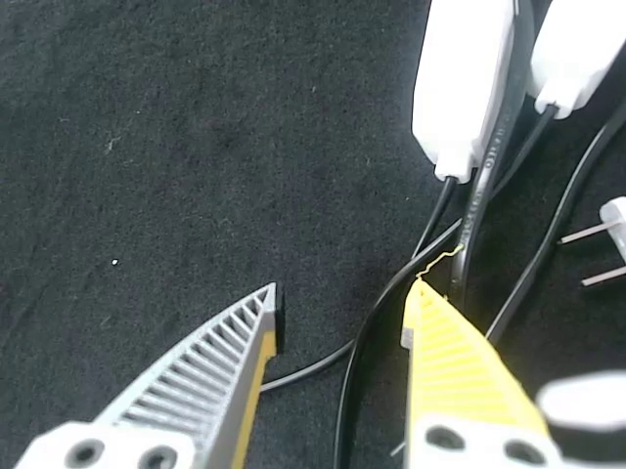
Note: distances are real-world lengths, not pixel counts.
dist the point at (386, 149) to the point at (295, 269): 5.2 cm
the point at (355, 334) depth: 14.6 cm
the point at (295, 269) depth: 15.6 cm
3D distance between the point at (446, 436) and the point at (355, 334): 6.9 cm
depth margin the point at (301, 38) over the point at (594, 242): 4.2 cm
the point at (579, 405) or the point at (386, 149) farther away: the point at (386, 149)
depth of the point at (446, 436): 7.8 cm
